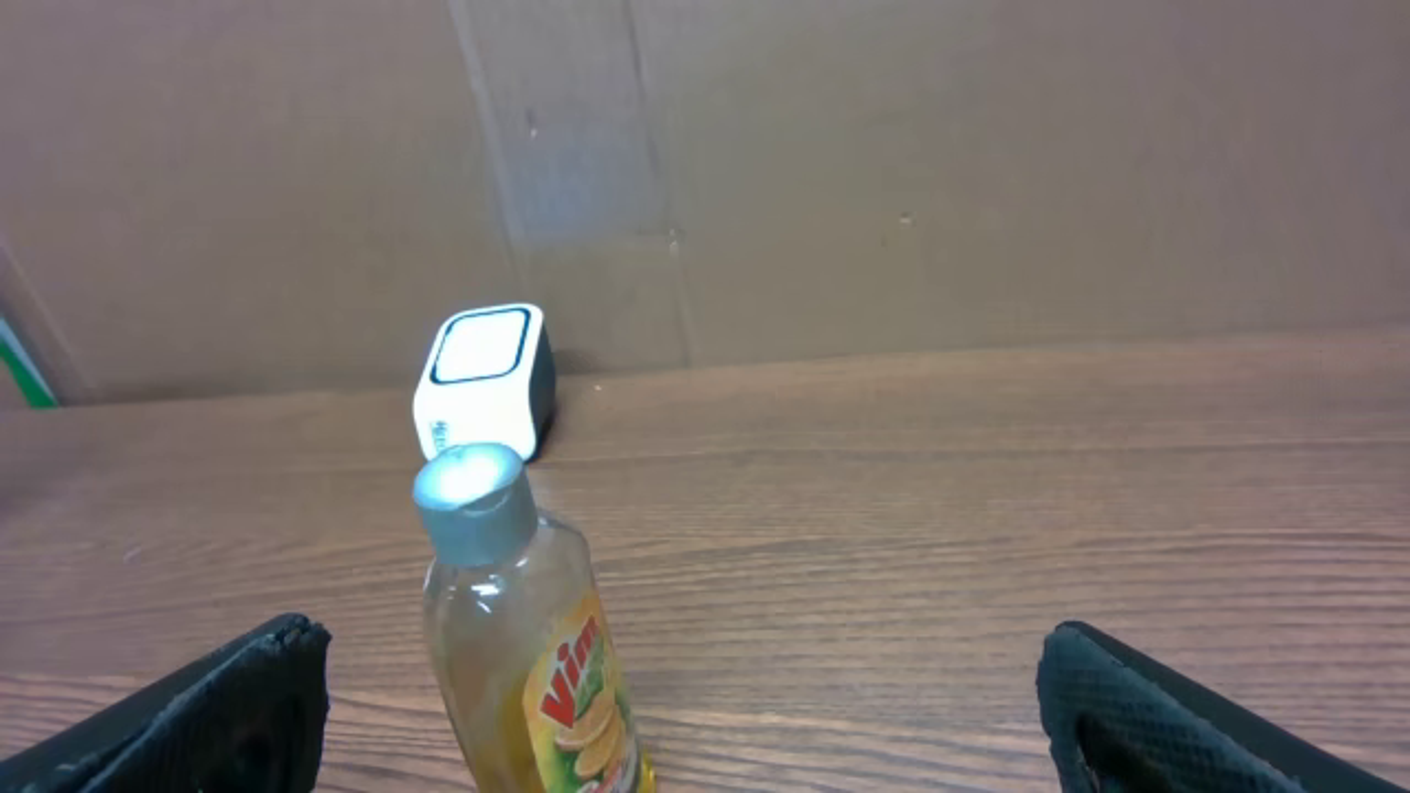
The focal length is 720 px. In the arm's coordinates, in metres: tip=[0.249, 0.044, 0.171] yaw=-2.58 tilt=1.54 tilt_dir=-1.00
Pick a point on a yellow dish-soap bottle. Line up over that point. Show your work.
Yellow dish-soap bottle: at (516, 624)
Spot straight below the gripper: below the picture
Error right in the picture: about -0.067 m
Error up in the picture: about 0.089 m
Picture right, in the arm's axes = (cos(yaw), sin(yaw)) = (cos(-2.58), sin(-2.58)) = (-0.846, -0.533)
Picture up, in the arm's axes = (-sin(yaw), cos(yaw)) = (0.533, -0.846)
Move = error right * picture right + error up * picture up = -0.067 * (-0.846, -0.533) + 0.089 * (0.533, -0.846) = (0.104, -0.040) m
New position = tip + move = (0.249, 0.044) + (0.104, -0.040) = (0.353, 0.004) m
Distance to move = sqrt(0.104^2 + (-0.040)^2) = 0.111 m
Already lined up (within 0.02 m)? 0.111 >= 0.02, so no
